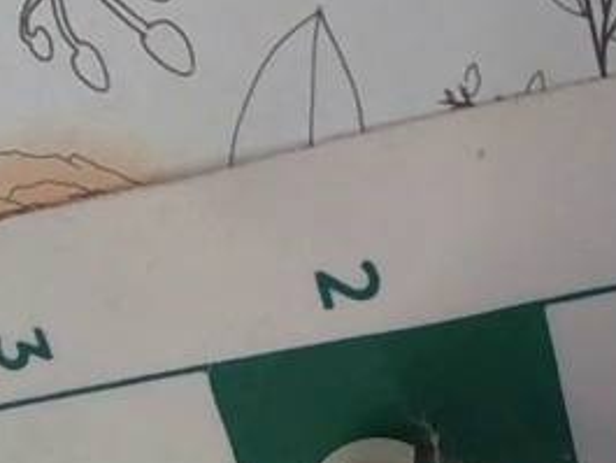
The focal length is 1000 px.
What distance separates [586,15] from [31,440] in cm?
7.6

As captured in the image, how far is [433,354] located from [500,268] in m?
0.01

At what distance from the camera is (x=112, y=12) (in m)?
0.10

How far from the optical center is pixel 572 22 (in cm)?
9.4

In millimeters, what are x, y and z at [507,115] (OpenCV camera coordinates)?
(20, -12, 97)

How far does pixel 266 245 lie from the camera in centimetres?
10.5

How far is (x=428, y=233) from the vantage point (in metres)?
0.10

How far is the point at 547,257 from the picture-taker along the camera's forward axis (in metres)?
0.10

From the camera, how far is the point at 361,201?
0.334 feet

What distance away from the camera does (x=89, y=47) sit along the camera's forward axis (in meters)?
0.10

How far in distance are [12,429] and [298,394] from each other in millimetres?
33

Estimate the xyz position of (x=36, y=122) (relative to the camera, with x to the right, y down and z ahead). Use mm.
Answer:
(-28, -11, 104)

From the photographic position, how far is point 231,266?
106 millimetres

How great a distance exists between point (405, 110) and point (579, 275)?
0.03m

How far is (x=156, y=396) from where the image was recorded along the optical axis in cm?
11.2

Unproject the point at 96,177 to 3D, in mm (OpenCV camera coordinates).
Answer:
(-22, -6, 106)
